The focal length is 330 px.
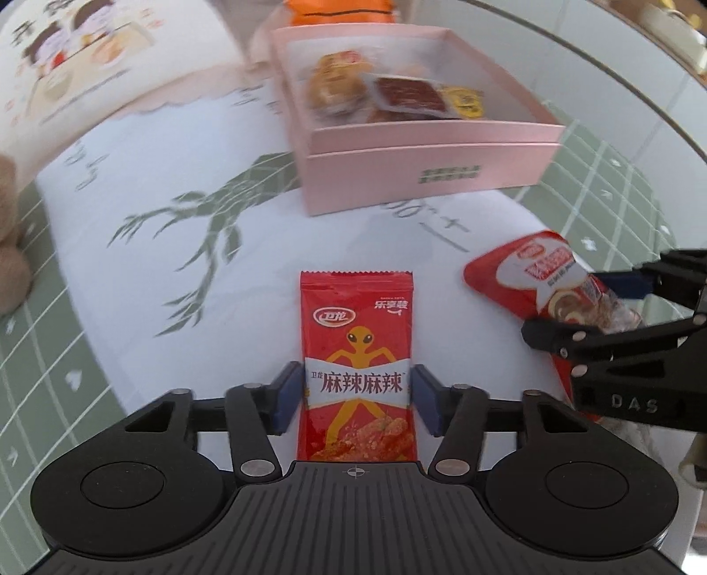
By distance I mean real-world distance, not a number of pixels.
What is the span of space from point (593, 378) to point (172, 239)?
248mm

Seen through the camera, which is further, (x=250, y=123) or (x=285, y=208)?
(x=250, y=123)

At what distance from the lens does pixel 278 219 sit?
0.695 feet

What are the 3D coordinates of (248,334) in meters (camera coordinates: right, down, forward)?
(-0.058, 0.023, 0.176)

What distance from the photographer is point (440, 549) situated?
40 millimetres

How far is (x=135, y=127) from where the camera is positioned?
0.850 ft

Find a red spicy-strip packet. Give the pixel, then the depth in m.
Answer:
(354, 335), 0.155 m

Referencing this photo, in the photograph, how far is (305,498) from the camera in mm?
53

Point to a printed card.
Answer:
(87, 58)

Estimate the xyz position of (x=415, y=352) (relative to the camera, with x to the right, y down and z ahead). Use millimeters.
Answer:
(34, 33, 177)

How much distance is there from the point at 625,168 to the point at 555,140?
222 millimetres

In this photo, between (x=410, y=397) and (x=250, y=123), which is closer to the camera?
(x=410, y=397)

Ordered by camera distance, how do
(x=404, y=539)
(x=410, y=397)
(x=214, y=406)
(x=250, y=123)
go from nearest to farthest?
(x=404, y=539), (x=214, y=406), (x=410, y=397), (x=250, y=123)

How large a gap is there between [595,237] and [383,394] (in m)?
0.239

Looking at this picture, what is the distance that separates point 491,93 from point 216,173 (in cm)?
26.0

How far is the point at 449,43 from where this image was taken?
0.279 metres

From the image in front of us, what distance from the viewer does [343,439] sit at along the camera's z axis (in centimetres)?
13.2

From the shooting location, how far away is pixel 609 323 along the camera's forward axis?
0.477 ft

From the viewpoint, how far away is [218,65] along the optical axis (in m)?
0.280
